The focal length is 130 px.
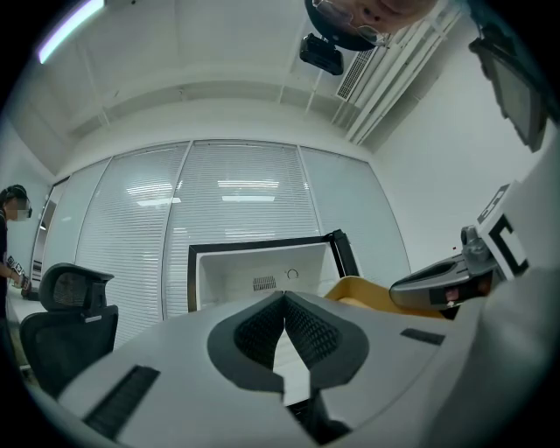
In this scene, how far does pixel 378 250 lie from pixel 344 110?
6.778 ft

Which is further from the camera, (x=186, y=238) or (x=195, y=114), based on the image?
(x=195, y=114)

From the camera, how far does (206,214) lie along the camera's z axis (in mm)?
819

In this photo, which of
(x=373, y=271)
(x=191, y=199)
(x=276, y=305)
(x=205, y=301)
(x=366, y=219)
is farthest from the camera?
(x=366, y=219)

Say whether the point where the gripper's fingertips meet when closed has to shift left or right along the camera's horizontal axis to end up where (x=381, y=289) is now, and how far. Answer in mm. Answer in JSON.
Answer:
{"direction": "right", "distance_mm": 136}

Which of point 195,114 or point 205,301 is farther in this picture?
point 195,114

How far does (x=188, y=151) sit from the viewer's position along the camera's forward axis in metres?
0.962

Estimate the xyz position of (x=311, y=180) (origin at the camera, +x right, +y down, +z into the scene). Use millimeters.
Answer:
(262, -406, 1149)

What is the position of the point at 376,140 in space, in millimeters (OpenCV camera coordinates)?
(1431, -1291, 1548)

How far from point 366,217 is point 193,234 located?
4.724 feet

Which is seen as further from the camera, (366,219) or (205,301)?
(366,219)

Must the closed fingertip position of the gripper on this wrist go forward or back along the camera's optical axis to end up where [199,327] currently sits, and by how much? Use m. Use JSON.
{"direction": "back", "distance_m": 0.057}

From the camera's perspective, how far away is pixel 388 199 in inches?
53.99

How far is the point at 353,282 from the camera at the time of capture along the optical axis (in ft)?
0.582

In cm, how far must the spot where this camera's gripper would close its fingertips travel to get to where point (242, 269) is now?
42.9

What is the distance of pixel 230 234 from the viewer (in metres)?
0.812

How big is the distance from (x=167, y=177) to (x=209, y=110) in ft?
3.701

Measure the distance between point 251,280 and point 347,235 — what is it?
0.861 m

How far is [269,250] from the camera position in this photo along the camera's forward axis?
351mm

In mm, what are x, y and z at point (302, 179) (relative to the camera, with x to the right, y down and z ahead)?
(178, -404, 1126)

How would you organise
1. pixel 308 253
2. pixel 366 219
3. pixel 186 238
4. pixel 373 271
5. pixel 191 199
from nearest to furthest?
1. pixel 308 253
2. pixel 186 238
3. pixel 191 199
4. pixel 373 271
5. pixel 366 219

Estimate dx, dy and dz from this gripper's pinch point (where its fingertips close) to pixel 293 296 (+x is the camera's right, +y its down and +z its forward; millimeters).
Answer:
(1, 4, -11)

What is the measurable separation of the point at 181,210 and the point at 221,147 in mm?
695

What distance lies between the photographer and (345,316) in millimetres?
64

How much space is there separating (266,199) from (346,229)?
705 millimetres

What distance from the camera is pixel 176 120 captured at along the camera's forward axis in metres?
1.059

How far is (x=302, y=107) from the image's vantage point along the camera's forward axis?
171.4 cm
